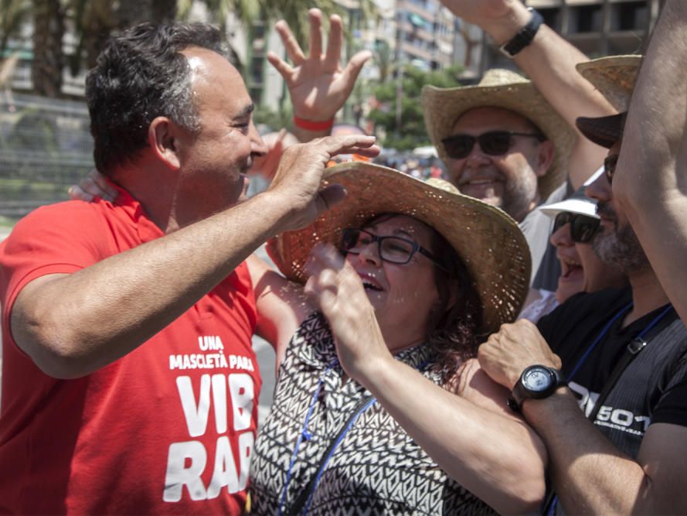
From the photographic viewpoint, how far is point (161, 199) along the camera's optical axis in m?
2.04

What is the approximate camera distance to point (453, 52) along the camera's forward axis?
60.4 m

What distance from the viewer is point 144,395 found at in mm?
1800

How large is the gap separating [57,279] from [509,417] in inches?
38.6

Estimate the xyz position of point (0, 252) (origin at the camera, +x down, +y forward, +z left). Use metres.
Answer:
(-0.01, 1.71, 0.75)

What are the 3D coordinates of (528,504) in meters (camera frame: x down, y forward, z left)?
(0.51, 1.61, -0.38)

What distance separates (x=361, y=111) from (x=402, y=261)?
5728cm

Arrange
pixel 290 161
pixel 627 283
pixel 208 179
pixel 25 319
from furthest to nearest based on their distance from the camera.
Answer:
pixel 627 283 > pixel 208 179 > pixel 290 161 > pixel 25 319

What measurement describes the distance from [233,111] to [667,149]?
1141 mm

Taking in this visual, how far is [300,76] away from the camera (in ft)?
8.86

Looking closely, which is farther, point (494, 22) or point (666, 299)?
point (494, 22)

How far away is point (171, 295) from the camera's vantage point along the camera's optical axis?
1.43 meters

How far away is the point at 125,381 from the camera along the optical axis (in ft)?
5.86

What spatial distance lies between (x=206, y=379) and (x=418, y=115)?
51.9 meters

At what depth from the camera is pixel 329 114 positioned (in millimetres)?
2687

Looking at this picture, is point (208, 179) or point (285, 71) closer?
point (208, 179)

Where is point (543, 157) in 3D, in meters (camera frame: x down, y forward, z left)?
(-0.45, 3.49, -0.90)

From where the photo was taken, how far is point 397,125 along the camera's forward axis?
5226 cm

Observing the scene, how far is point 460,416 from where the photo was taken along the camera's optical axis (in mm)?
1652

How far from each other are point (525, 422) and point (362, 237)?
2.59ft

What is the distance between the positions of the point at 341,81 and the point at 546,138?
47.6 inches

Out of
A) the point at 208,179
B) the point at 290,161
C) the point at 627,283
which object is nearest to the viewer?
the point at 290,161
